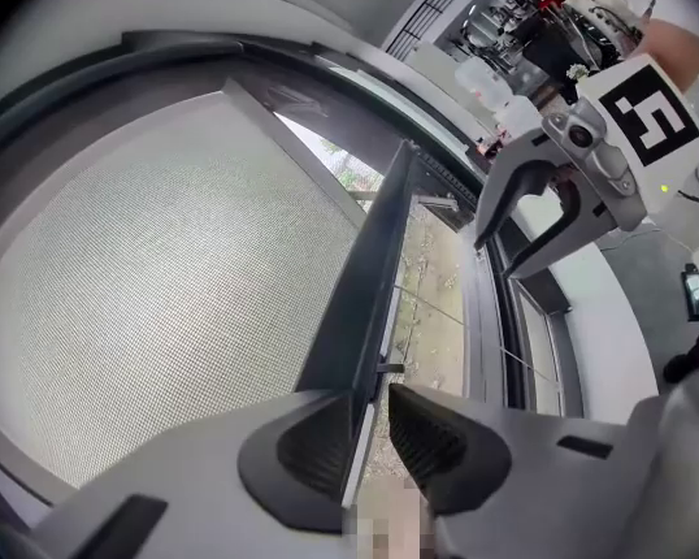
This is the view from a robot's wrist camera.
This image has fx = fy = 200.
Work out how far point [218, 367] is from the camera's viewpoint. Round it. 25 cm
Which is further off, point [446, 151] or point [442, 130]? point [442, 130]
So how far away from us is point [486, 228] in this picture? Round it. 14 cm
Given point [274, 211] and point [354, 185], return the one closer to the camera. point [274, 211]
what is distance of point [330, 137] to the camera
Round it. 45 cm
